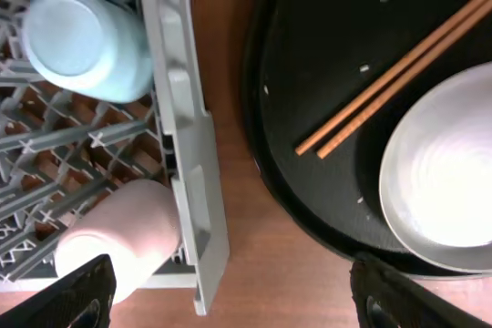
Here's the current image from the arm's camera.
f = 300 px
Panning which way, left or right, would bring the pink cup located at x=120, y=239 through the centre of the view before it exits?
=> left
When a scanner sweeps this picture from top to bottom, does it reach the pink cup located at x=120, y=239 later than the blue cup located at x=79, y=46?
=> yes
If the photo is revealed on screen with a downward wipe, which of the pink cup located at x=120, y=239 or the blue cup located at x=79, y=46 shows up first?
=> the blue cup
